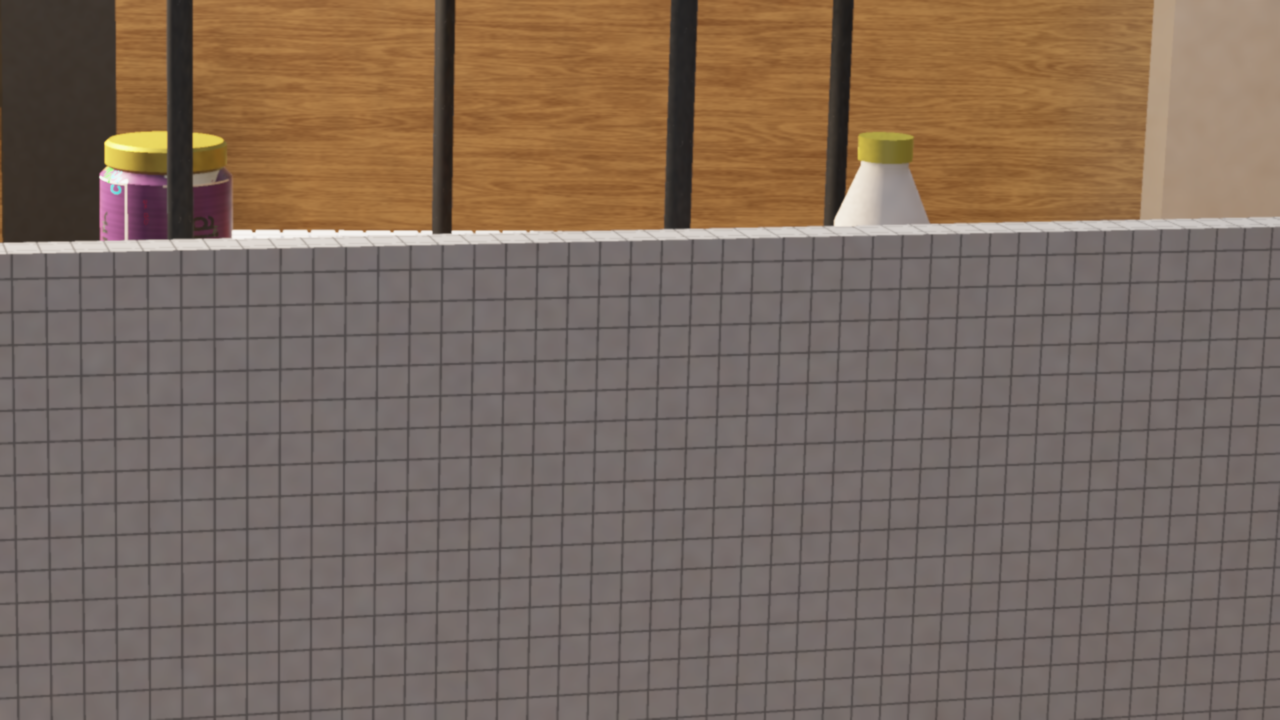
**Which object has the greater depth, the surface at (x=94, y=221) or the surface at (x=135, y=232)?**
surface at (x=94, y=221)

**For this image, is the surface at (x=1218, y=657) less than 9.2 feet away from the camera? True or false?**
true

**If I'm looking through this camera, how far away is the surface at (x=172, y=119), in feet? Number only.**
5.1

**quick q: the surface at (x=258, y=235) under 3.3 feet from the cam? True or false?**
false

